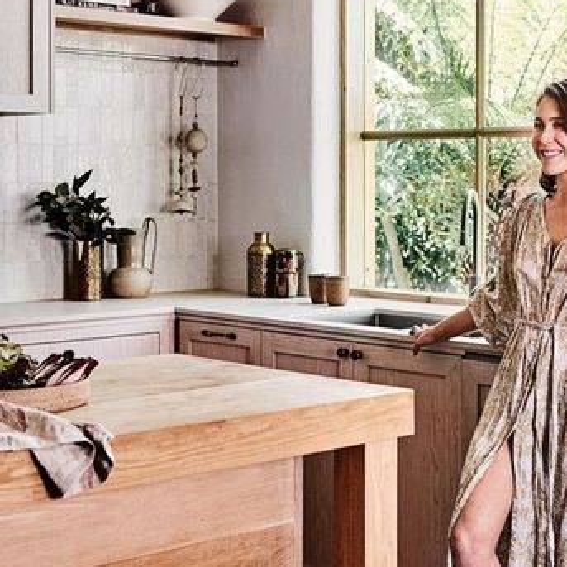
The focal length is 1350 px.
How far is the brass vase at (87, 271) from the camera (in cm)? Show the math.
Edges: (84, 241), (84, 302)
Real size ~ 21.4 cm
Size in the image = 302 - 241 = 61 px
Distance from the camera = focal length * real size / size in the image = 1350 * 21.4 / 61 = 473.6 cm
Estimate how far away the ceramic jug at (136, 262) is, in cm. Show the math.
Edges: (147, 216), (136, 298)
Real size ~ 29.8 cm
Size in the image = sqrt((147 - 136)**2 + (298 - 216)**2) = 83 px
Distance from the camera = focal length * real size / size in the image = 1350 * 29.8 / 83 = 484.7 cm
